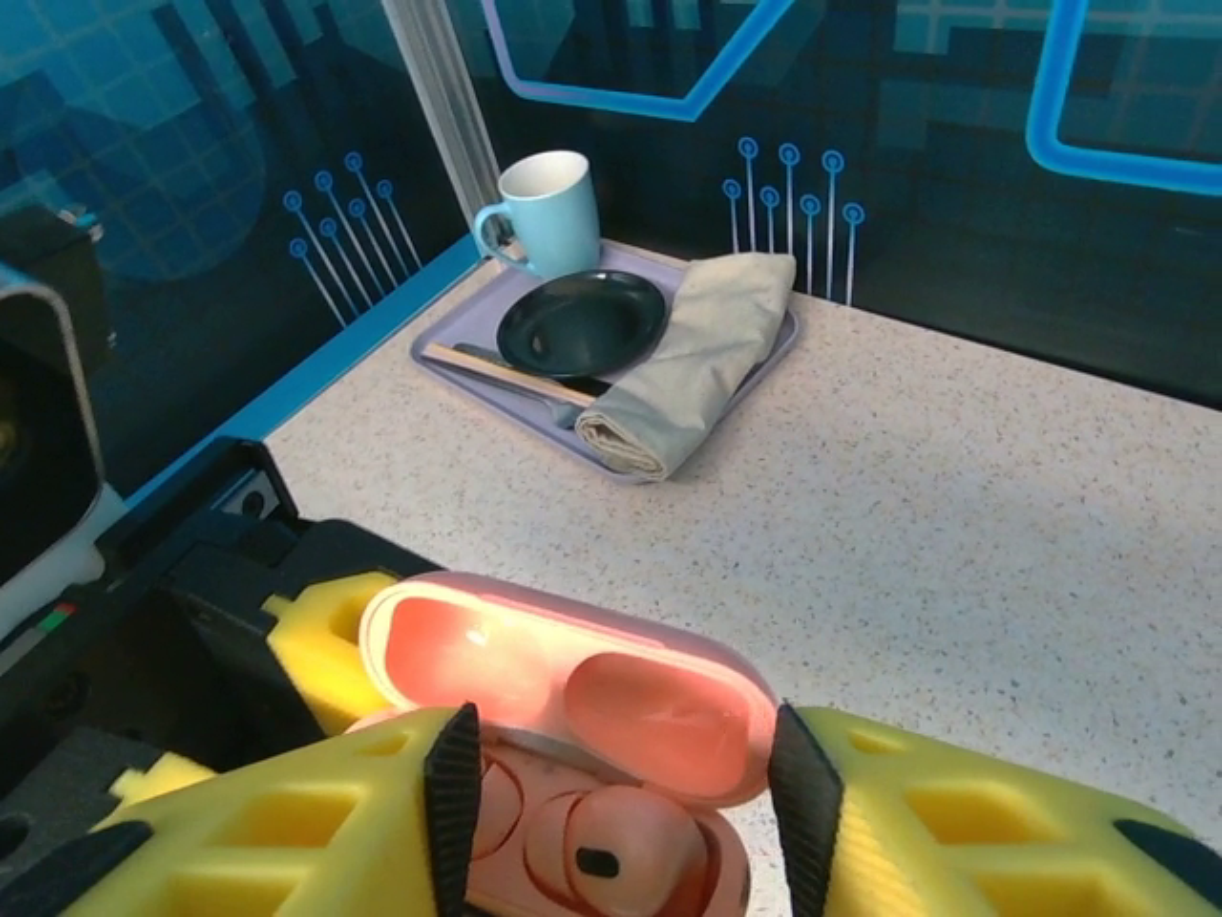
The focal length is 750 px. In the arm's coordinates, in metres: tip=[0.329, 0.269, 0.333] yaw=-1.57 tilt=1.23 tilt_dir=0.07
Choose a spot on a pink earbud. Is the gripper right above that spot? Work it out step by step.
Pink earbud: pixel (621, 851)
Going straight down, the gripper lands at: (635, 768)
Offset right in the picture: about -0.002 m
Offset up in the picture: about -0.009 m
Picture right, in the arm's axes = (cos(yaw), sin(yaw)) = (cos(-1.57), sin(-1.57)) = (0.001, -1.000)
Picture up, in the arm's axes = (-sin(yaw), cos(yaw)) = (1.000, 0.001)
Move = offset right * picture right + offset up * picture up = -0.002 * (0.001, -1.000) + (-0.009) * (1.000, 0.001) = (-0.009, 0.002) m
Goal = tip + move = (0.329, 0.269) + (-0.009, 0.002) = (0.320, 0.271) m
Length of the move = sqrt((-0.009)^2 + 0.002^2) = 0.009 m
Lined up (within 0.02 m)? 0.009 < 0.02, so yes
